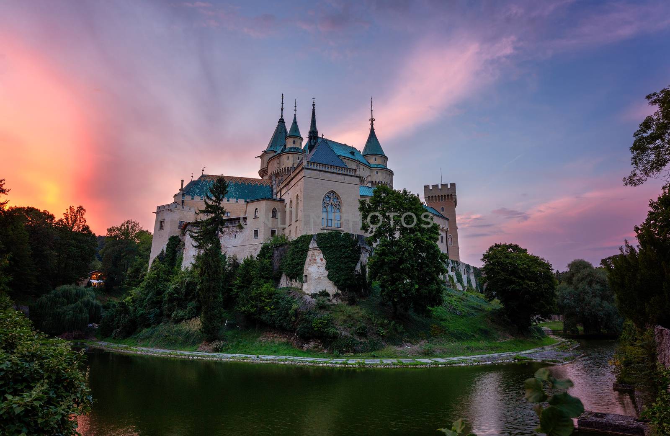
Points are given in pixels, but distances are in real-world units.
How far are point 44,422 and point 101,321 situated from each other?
37478 millimetres

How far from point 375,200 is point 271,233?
46.1 feet

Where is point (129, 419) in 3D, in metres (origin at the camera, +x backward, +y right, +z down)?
(-12.04, -6.62, 6.48)

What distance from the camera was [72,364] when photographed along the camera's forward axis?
7090mm

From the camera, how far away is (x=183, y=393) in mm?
15570

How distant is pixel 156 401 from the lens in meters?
14.4

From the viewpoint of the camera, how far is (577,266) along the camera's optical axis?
47.5 meters

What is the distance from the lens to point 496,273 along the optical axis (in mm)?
35406

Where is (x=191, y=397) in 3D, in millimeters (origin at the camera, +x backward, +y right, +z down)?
(-14805, -5677, 7111)

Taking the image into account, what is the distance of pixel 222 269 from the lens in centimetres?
3397

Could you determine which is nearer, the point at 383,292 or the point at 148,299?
the point at 383,292

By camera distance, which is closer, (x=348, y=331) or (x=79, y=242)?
(x=348, y=331)

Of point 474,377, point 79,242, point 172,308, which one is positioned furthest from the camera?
point 79,242

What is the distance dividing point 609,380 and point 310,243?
863 inches

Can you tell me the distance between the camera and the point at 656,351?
1338cm

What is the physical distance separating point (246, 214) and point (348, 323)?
60.4 ft

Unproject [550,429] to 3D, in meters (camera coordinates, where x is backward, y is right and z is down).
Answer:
(-2.17, 1.25, 1.22)

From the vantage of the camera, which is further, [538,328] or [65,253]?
[65,253]

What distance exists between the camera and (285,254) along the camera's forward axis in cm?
3491

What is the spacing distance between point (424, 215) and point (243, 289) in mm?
17066

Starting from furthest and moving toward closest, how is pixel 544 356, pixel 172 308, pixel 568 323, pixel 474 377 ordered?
pixel 568 323 → pixel 172 308 → pixel 544 356 → pixel 474 377

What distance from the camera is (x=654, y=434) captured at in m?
9.13

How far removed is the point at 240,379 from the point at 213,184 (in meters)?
21.4
